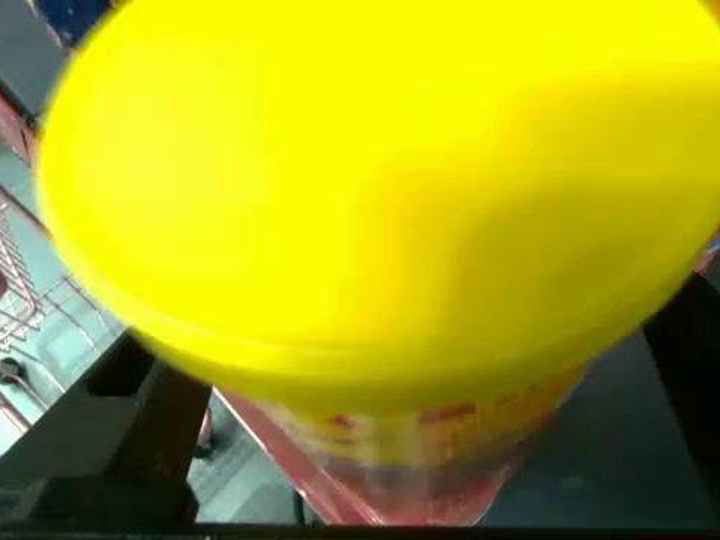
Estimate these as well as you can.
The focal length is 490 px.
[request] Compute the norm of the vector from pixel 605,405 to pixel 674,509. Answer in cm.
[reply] 4.9 centimeters
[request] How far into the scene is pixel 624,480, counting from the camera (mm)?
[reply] 209 millimeters
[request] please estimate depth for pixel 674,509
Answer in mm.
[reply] 201 millimeters
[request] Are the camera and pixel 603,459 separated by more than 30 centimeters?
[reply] no
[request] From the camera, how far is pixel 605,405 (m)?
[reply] 0.227 meters
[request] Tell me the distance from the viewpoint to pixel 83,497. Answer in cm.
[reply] 6.4 centimeters
